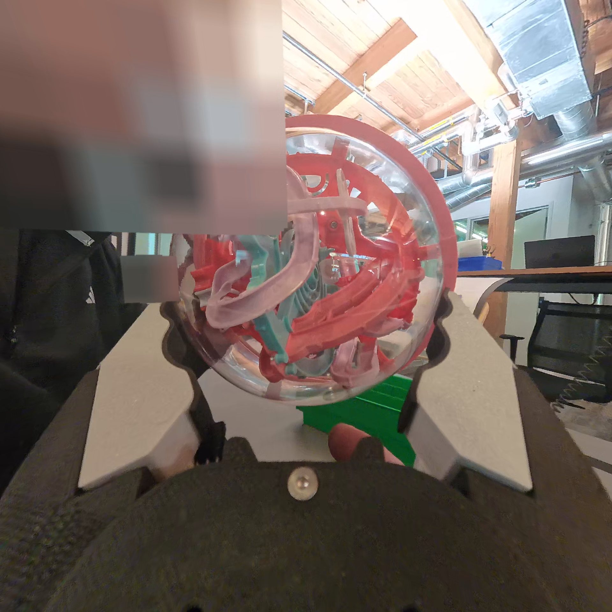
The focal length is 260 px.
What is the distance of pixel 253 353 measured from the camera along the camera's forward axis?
120 millimetres

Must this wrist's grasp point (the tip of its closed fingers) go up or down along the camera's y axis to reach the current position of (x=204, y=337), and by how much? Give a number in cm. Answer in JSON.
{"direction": "down", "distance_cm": 2.9}

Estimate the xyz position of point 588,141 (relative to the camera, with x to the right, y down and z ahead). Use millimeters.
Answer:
(2505, -1458, 2279)

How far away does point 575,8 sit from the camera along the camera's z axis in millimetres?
1480

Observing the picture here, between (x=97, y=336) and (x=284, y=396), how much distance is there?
0.344m

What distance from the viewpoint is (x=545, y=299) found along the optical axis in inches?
128.79

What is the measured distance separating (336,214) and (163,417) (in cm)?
9.9

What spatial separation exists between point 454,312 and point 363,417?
16.83 inches

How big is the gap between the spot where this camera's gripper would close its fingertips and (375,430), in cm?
41.2

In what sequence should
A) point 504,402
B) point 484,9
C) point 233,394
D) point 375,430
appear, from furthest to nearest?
1. point 484,9
2. point 233,394
3. point 375,430
4. point 504,402

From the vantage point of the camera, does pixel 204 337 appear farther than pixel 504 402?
Yes

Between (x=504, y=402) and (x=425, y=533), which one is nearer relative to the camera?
(x=425, y=533)

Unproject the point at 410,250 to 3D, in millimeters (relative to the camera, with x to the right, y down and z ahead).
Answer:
(48, -26, 119)

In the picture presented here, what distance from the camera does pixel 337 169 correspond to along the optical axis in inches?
4.63

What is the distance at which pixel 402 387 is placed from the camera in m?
0.630

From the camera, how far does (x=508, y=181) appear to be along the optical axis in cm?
254.7

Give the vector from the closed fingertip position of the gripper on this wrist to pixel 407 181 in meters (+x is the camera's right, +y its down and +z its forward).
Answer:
(0.045, -0.042, -0.036)

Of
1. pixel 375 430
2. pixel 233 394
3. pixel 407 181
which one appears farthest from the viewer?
pixel 233 394

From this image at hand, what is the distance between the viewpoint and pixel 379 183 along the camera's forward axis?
117mm

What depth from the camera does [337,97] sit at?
2.881m

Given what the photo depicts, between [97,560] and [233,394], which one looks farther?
[233,394]

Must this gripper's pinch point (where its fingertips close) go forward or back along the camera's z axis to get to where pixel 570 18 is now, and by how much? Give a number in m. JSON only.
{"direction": "forward", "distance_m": 1.276}

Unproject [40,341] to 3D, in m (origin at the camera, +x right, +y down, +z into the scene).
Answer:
(-0.289, 0.039, 0.280)

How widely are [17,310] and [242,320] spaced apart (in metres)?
0.296

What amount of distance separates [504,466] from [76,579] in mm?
80

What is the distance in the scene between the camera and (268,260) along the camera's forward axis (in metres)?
0.115
